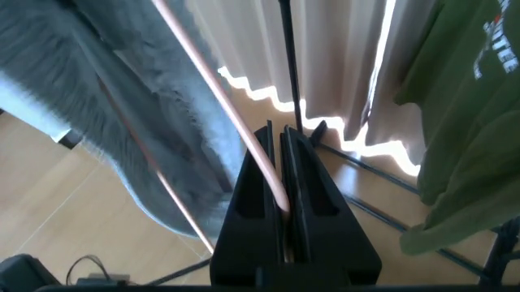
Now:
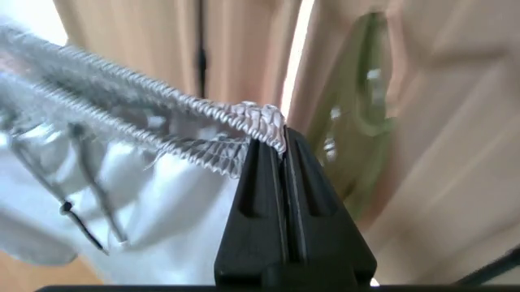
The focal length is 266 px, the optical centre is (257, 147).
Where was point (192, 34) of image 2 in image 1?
out of view
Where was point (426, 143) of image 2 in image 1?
out of view
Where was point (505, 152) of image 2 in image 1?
out of view
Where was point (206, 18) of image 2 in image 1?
out of view
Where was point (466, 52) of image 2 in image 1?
out of view
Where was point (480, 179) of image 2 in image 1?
out of view
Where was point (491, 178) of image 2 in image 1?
out of view
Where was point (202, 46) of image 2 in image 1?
out of view
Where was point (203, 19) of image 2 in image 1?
out of view
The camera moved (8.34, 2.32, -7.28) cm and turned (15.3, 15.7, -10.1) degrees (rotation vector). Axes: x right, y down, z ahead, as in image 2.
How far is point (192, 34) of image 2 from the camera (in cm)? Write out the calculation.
Same point in image 1: out of view, so can't triangulate
Depth by eye ≈ 77.2 cm
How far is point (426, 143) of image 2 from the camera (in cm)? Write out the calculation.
Same point in image 1: out of view, so can't triangulate
Depth by eye ≈ 61.6 cm
